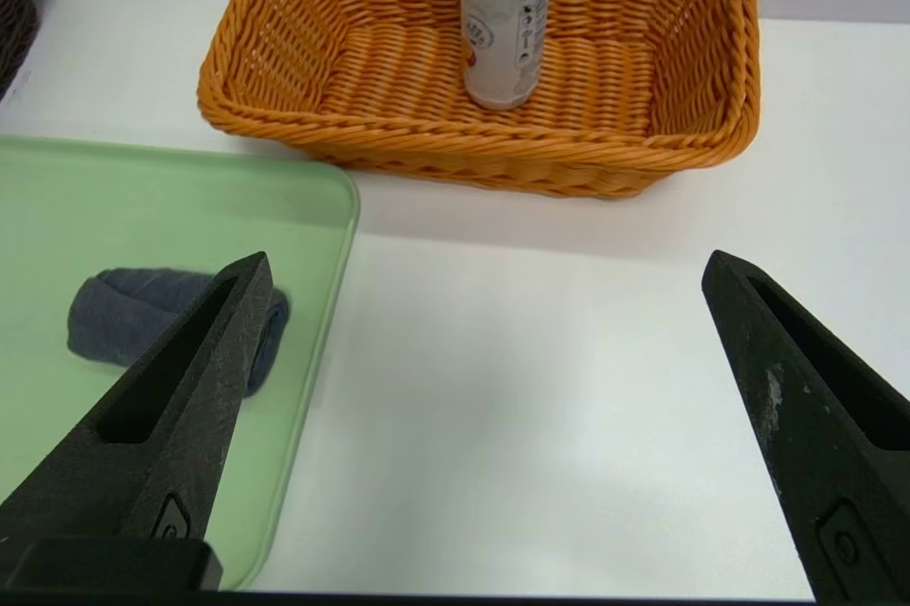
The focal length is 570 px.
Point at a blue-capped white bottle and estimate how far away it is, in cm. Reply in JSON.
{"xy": [515, 9], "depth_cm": 30.8}
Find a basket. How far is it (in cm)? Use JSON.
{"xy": [332, 68], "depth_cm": 41.3}
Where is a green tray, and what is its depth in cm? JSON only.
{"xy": [9, 214], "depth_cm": 40.1}
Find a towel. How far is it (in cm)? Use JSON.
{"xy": [130, 300], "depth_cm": 30.4}
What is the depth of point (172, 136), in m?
0.42
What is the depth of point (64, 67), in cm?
46.5
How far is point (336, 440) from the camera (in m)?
0.32
